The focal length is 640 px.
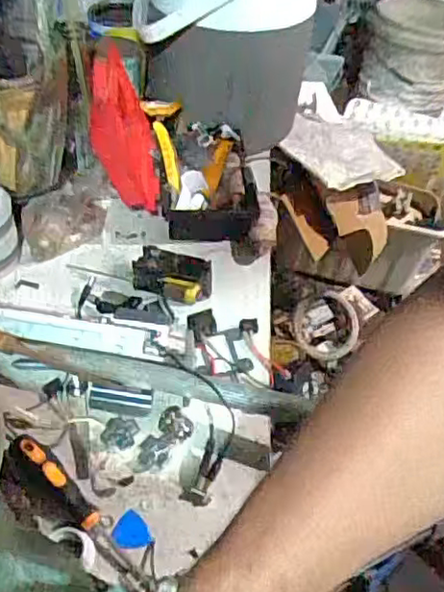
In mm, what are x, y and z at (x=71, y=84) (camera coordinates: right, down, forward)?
(-186, -261, 782)

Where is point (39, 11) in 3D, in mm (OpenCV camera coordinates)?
(-206, -322, 719)

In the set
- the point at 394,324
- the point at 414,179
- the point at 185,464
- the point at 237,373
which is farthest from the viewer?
the point at 414,179

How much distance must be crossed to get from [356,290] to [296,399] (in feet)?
3.82

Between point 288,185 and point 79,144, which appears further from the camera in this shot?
point 288,185

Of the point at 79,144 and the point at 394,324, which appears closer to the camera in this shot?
the point at 394,324

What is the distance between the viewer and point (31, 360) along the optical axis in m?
0.65

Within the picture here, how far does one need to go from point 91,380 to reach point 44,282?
0.599ft

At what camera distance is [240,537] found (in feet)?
1.07

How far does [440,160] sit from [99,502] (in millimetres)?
1439

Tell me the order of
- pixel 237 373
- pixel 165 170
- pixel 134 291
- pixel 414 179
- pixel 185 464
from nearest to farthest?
pixel 185 464 → pixel 237 373 → pixel 134 291 → pixel 165 170 → pixel 414 179

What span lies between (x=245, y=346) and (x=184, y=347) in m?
0.07

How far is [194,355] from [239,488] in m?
0.16

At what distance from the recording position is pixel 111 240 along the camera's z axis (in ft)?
2.71

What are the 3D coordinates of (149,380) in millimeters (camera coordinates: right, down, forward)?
(-71, 83, 621)

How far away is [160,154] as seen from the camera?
86.1 centimetres

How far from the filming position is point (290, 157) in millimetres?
1224

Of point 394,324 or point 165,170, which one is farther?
point 165,170

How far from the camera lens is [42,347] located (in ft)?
2.09

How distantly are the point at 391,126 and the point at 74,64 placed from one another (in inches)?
43.58

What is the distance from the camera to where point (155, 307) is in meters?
0.74

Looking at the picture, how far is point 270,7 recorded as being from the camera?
0.86 m

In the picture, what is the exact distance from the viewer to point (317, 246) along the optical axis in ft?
4.57
